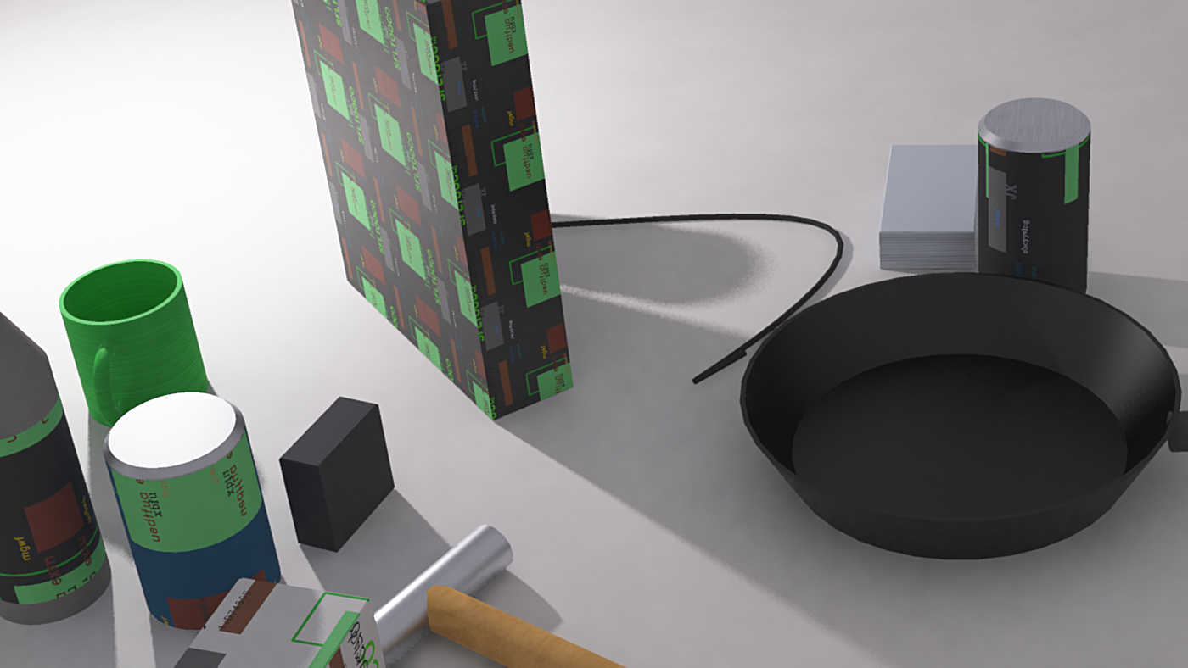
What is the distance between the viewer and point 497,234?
46.98 inches

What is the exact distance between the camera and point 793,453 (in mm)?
1186

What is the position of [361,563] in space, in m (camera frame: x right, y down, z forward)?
(-0.128, 0.126, 1.151)

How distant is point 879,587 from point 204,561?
351mm

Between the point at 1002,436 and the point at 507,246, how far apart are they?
0.30m

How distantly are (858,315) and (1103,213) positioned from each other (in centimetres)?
23.2

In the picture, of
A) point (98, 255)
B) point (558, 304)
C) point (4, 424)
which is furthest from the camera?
point (98, 255)

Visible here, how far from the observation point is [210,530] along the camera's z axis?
3.537ft

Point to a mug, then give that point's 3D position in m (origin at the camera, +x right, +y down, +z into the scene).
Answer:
(135, 344), at (-0.275, 0.006, 1.254)

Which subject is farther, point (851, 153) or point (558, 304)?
point (851, 153)

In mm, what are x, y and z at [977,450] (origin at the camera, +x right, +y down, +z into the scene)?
(215, 65, 1171)

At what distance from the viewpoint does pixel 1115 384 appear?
3.908 feet

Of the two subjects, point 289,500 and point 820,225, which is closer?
point 289,500

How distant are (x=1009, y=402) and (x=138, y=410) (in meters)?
0.49

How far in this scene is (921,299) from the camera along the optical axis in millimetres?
1253

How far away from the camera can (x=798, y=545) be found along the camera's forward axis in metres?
1.12

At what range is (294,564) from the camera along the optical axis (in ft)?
3.79

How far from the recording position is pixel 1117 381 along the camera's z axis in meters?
1.19
